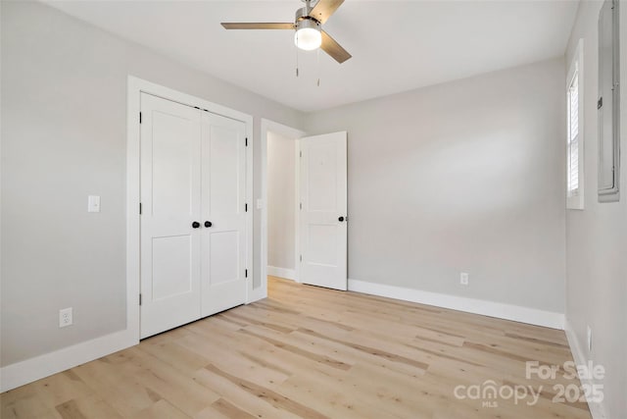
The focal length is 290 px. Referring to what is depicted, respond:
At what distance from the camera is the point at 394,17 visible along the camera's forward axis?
214 cm

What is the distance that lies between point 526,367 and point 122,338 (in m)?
3.10

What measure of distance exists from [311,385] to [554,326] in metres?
2.45

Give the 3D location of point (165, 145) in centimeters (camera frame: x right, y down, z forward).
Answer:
(-136, -59, 268)

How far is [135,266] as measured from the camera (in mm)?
2479

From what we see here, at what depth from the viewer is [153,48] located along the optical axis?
2.58 metres

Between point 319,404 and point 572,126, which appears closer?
point 319,404

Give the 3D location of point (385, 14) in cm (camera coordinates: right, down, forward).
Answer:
(52, -141, 211)

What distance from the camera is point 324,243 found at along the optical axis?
4.16m

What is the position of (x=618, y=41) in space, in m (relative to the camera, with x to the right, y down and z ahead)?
(1.17, -0.64, 1.12)

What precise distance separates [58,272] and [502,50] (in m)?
4.00

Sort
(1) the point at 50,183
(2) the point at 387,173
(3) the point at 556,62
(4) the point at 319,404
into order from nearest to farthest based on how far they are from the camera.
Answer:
(4) the point at 319,404 < (1) the point at 50,183 < (3) the point at 556,62 < (2) the point at 387,173

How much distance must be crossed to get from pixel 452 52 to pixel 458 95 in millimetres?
708

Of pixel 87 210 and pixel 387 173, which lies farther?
pixel 387 173

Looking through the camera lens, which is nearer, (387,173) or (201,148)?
(201,148)

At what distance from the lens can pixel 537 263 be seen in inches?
112

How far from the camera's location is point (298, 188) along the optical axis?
4430 mm

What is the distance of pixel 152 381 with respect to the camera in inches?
76.5

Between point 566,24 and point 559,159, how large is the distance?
113cm

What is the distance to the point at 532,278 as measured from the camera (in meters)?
2.86

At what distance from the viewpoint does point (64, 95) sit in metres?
2.10

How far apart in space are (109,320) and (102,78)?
1.91m

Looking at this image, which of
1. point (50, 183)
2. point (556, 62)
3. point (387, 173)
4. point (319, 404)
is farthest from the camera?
point (387, 173)
